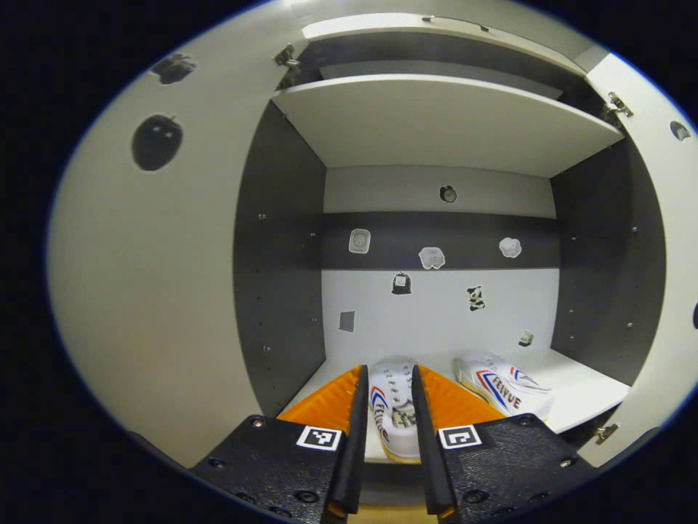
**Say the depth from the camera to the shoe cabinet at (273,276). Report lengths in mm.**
255 mm

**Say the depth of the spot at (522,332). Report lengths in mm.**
341 mm

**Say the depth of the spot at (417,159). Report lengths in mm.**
376 mm

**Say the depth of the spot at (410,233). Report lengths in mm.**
397 mm

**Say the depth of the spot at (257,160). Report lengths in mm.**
203 mm

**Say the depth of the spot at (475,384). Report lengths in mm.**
232 mm

